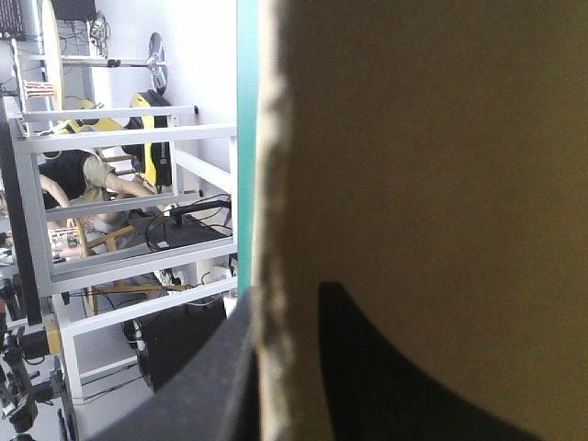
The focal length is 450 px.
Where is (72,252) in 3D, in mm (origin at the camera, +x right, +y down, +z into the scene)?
(-1124, 281, 2361)

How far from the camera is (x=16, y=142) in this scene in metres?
1.33

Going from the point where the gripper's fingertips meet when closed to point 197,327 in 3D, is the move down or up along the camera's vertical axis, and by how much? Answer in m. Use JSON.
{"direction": "down", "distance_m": 0.519}

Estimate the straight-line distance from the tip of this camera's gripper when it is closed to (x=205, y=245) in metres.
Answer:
1.76

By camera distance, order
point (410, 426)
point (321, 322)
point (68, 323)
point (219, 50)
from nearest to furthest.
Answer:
point (410, 426)
point (321, 322)
point (68, 323)
point (219, 50)

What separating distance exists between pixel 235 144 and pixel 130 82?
1.76 m

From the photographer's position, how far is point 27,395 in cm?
136.0

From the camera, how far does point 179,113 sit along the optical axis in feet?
7.56

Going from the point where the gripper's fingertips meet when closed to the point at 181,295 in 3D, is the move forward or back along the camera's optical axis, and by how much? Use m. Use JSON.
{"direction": "forward", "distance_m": 1.621}

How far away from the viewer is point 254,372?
82mm

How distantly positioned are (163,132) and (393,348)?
1510 mm

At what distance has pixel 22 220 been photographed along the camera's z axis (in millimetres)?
1325

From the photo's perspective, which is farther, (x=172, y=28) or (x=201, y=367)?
(x=172, y=28)

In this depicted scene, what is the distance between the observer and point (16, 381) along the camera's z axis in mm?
1347

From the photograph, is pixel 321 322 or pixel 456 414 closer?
pixel 456 414

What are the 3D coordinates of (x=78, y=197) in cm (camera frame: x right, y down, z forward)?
(-121.5, -0.5, 262.7)

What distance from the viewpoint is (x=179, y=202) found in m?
2.26

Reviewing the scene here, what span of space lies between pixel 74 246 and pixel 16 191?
114.0 cm

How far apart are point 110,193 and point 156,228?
2.816 feet

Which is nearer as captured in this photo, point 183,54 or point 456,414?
point 456,414

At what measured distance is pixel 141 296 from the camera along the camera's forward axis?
2497 mm

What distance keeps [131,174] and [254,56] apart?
8.229ft

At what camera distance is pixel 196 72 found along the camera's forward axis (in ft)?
7.29

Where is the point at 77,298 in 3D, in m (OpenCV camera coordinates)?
(-1.051, 0.497, 2.267)

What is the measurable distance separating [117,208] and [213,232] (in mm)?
540

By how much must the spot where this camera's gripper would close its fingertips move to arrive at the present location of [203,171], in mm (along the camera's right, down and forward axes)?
(-398, -153, 1957)

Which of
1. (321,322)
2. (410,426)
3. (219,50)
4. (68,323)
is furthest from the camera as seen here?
(219,50)
